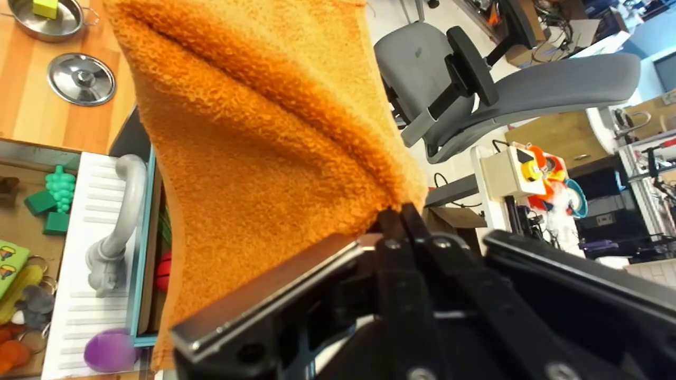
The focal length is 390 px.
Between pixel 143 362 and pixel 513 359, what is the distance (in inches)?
22.38

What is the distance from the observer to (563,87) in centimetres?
100.7

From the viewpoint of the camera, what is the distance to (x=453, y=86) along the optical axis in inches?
40.74

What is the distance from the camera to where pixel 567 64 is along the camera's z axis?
111.0 centimetres

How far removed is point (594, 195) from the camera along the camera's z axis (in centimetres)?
215.8

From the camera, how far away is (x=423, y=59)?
4.288 feet

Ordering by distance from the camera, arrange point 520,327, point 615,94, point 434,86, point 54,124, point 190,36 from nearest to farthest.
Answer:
point 520,327 < point 190,36 < point 54,124 < point 615,94 < point 434,86

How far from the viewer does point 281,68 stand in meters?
0.142

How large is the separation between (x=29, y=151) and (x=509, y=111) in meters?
1.038

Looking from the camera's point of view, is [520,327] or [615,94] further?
[615,94]

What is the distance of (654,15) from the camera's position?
363.6 cm

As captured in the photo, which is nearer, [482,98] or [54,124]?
[54,124]

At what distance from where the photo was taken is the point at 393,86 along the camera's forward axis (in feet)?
4.054

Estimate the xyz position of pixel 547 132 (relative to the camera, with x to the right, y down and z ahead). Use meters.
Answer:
(1.264, -0.346, 2.328)

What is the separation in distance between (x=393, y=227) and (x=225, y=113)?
75mm

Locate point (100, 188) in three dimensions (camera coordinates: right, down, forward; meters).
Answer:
(-0.360, -0.002, 0.589)

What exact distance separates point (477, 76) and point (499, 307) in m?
1.015

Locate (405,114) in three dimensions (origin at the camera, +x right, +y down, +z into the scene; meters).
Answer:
(0.222, -0.246, 1.259)

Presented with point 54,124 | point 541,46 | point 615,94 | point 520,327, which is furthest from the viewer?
point 541,46

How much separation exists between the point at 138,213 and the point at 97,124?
0.930 feet

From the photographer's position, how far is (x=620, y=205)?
2.054 meters

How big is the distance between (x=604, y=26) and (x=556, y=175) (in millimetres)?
2295

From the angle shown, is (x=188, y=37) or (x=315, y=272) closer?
(x=315, y=272)
